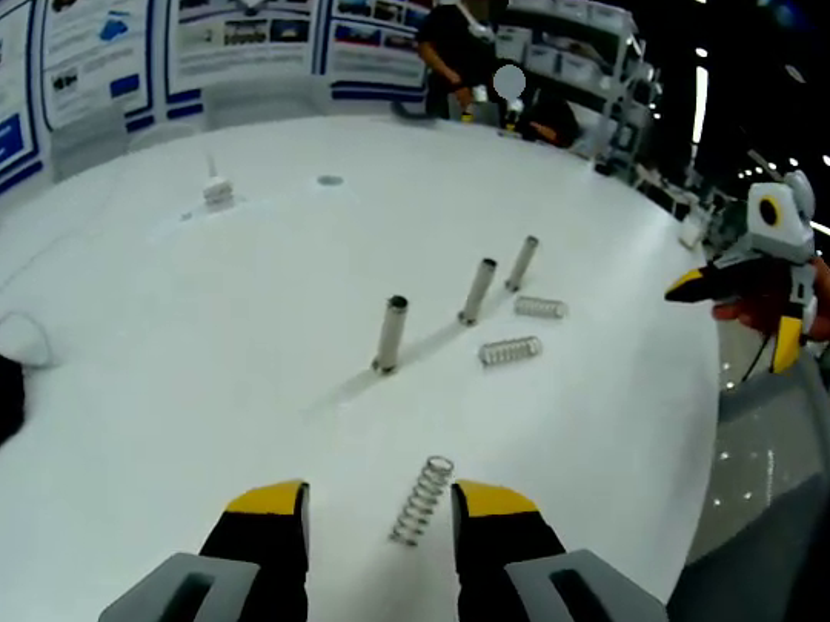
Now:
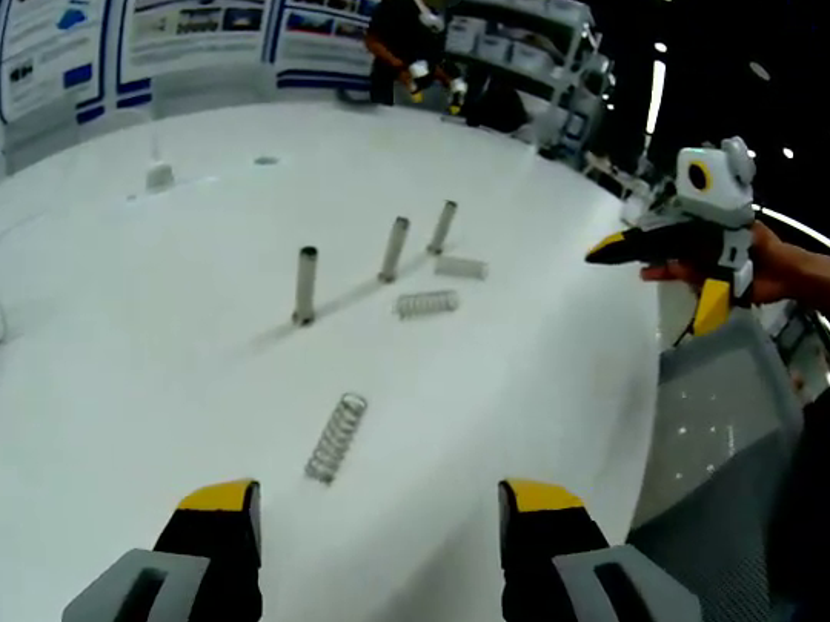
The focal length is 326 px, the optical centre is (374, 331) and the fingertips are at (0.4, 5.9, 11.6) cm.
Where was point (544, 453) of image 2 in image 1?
[613, 503]
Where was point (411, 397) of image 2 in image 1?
[495, 455]
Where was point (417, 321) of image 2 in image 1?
[500, 371]
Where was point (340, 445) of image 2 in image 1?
[424, 509]
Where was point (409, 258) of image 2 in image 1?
[490, 299]
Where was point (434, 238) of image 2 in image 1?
[512, 274]
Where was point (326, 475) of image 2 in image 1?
[411, 541]
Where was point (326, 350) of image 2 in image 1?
[410, 404]
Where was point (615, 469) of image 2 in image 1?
[675, 510]
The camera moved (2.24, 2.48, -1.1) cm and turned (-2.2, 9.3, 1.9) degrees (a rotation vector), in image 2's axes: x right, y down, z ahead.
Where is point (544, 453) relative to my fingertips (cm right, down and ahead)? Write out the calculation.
In image 1: (613, 503)
Lens distortion: too large to triangulate
Depth ≈ 18.6 cm
Right of the camera ≈ 11.4 cm
Down from the camera ≈ 8.2 cm
From the fingertips = (right, down, depth) - fingertips = (11.4, 8.2, 18.6) - (0.4, 5.9, 11.6) = (11.0, 2.3, 7.0) cm
Between the fingers? no
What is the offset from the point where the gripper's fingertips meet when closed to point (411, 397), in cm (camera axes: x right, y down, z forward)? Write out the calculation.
In image 1: (495, 455)
Lens distortion: too large to triangulate
Depth ≈ 19.9 cm
Right of the camera = (x - centre x) * depth / focal length = (411 - 374) * 19.9 / 326 = 2.3 cm
Down from the camera = (y - centre y) * depth / focal length = (397 - 331) * 19.9 / 326 = 4.0 cm
From the fingertips = (right, down, depth) - fingertips = (2.3, 4.0, 19.9) - (0.4, 5.9, 11.6) = (1.9, -1.9, 8.3) cm
Between the fingers? no
